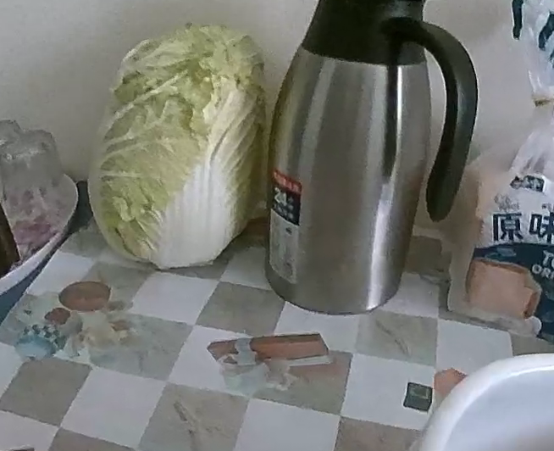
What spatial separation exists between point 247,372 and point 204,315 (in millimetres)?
75

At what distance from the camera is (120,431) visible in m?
0.338

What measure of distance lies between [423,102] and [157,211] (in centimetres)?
22.3

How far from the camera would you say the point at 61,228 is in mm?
532

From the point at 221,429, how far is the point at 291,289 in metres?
0.144

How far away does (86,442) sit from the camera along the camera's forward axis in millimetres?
330

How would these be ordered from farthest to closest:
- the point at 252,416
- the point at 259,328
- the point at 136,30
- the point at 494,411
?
the point at 136,30 → the point at 259,328 → the point at 252,416 → the point at 494,411

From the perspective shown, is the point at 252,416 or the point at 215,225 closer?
the point at 252,416

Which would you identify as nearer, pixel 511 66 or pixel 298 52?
pixel 298 52

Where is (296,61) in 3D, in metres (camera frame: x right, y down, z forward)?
(0.009, -0.124, 0.378)

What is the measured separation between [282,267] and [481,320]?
7.09 inches

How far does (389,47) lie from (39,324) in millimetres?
359

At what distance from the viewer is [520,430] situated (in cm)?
11.8

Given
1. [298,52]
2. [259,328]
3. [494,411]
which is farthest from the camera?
[259,328]

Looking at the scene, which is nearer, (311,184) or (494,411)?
(494,411)

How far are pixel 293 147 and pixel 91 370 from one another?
22.9 centimetres

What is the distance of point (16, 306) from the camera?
44.9cm

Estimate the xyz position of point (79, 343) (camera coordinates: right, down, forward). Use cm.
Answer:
(-16.9, 8.7, 40.9)

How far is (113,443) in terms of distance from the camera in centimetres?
32.9

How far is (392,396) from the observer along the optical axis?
0.362 m

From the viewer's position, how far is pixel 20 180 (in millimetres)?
538

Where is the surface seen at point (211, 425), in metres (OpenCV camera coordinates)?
(-0.049, 0.136, 0.343)

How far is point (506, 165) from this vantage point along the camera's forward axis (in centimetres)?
38.2
